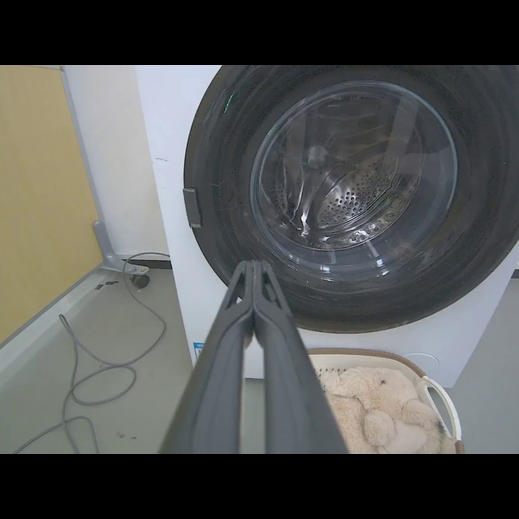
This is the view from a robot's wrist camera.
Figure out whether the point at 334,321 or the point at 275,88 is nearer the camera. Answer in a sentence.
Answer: That would be the point at 275,88.
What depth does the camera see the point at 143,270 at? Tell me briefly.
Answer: Somewhere near 1087 mm.
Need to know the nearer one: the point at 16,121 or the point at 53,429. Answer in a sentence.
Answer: The point at 53,429 is closer to the camera.
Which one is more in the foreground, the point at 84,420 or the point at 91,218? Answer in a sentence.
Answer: The point at 84,420 is in front.
